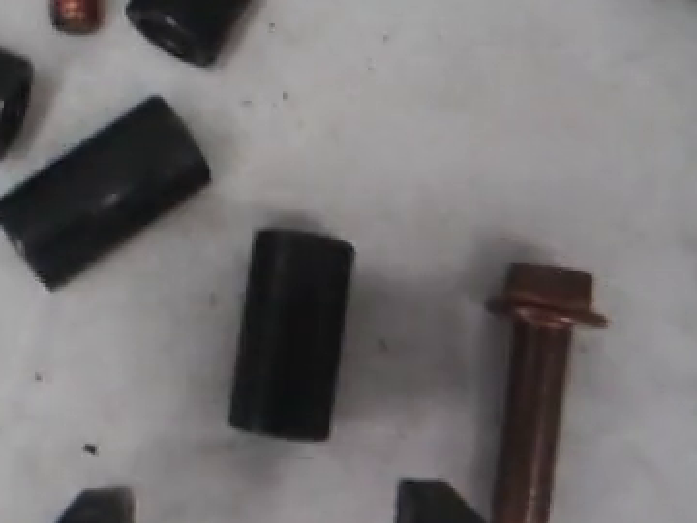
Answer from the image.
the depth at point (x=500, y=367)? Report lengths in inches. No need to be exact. roughly 8 in
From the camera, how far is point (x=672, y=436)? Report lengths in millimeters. roughly 198 mm
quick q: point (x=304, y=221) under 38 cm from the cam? yes
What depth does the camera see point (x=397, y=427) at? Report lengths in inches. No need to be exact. roughly 7 in
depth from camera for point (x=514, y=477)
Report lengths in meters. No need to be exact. roughly 0.17 m
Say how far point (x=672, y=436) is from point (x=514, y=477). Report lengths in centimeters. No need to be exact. roughly 4 cm
